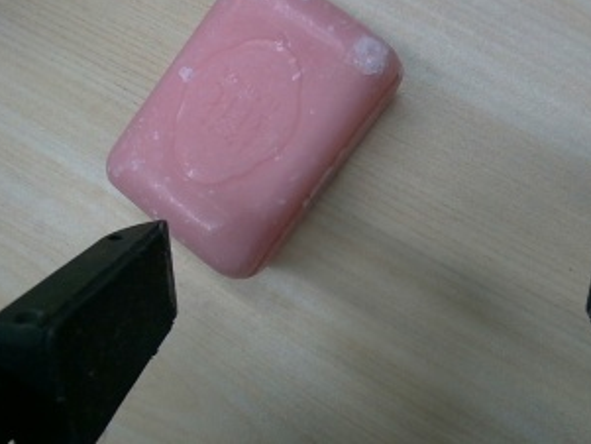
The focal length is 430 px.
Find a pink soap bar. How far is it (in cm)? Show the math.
Position in the image: (269, 95)
Edges: (175, 62), (329, 177)
Size in the image = √((329 − 175)² + (177 − 62)²) = 192 px
Actual size ≈ 5.2 cm
Distance from the camera = focal length × actual size / size in the image = 430 × 5.2 / 192 = 11.6 cm
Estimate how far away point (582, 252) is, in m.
0.127
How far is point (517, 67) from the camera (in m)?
0.131
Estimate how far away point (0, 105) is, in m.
0.154
